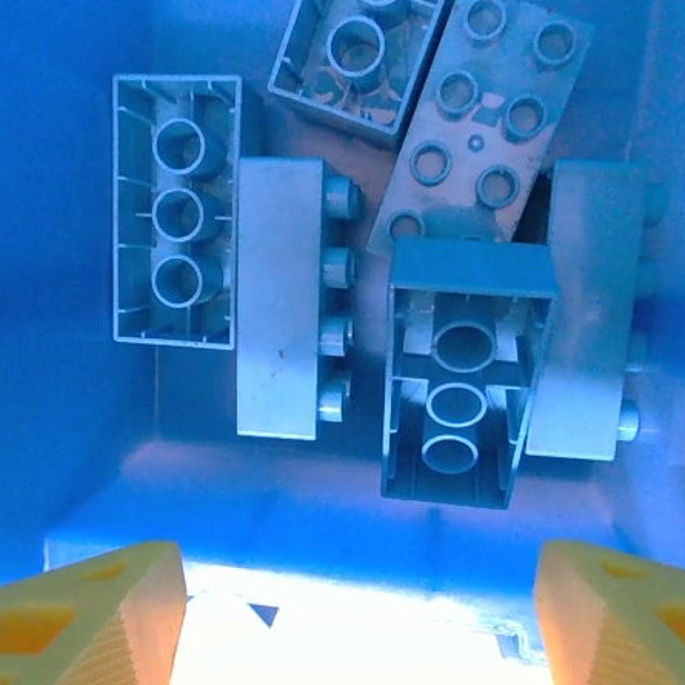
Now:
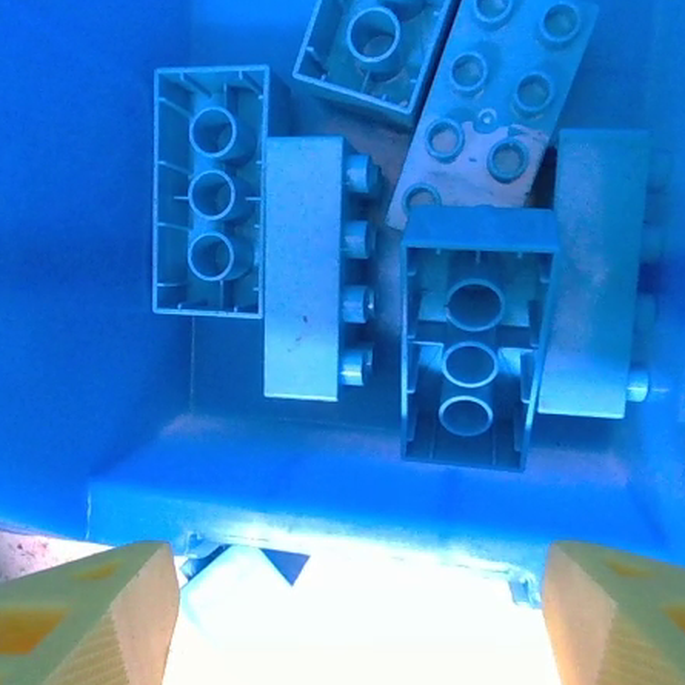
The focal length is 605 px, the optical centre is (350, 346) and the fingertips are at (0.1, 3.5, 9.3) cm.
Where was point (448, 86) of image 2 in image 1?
[436, 107]
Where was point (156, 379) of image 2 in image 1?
[117, 412]
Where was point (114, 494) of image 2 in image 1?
[73, 543]
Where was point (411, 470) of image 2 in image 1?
[392, 511]
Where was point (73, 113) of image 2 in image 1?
[23, 129]
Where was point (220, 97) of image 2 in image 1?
[186, 105]
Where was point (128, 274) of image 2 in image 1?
[86, 299]
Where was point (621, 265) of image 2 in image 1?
[615, 304]
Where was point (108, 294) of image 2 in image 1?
[65, 322]
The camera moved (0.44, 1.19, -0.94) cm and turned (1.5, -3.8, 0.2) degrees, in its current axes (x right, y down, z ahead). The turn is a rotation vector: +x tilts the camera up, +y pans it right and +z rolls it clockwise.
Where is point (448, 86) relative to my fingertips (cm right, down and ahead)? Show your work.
Match in image 1: (436, 107)
Lens distortion: small
Corrected for the turn = (436, 107) rotated by (-1.5, 3.8, -0.2) degrees = (476, 122)
Disparity in y = 122 − 86 = 36 px
Pixels from centre = 122 − 346 = -224 px
Depth = (focal length × move down − pixels from centre × move ahead) ÷ disparity = (605 × 1.19 − (-224) × (-0.94)) ÷ 36 = (719.95 − 210.56) ÷ 36 = 509.39 ÷ 36 = 14.1 cm
Right of the camera = (x − centre x) × depth ÷ focal length = (448 − 350) × 14.1 ÷ 605 = 2.3 cm
Down from the camera = (y − centre y) × depth ÷ focal length = (86 − 346) × 14.1 ÷ 605 = -6.1 cm
From the fingertips = (right, down, depth) − fingertips = (2.3, -6.1, 14.1) − (0.1, 3.5, 9.3) = (2.2, -9.6, 4.8) cm
Between the fingers? no
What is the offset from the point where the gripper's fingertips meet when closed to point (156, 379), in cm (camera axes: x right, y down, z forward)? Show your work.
Match in image 1: (117, 412)
Lens distortion: small
Corrected for the turn = (117, 412) rotated by (-1.5, 3.8, -0.2) degrees = (162, 427)
Disparity in y = 427 − 379 = 48 px
Pixels from centre = 427 − 346 = 81 px
Depth = (focal length × move down − pixels from centre × move ahead) ÷ disparity = (605 × 1.19 − 81 × (-0.94)) ÷ 48 = (719.95 − (-76.14)) ÷ 48 = 796.09 ÷ 48 = 16.6 cm
Right of the camera = (x − centre x) × depth ÷ focal length = (156 − 350) × 16.6 ÷ 605 = -5.3 cm
Down from the camera = (y − centre y) × depth ÷ focal length = (379 − 346) × 16.6 ÷ 605 = 0.9 cm
From the fingertips = (right, down, depth) − fingertips = (-5.3, 0.9, 16.6) − (0.1, 3.5, 9.3) = (-5.4, -2.6, 7.3) cm
Between the fingers? no
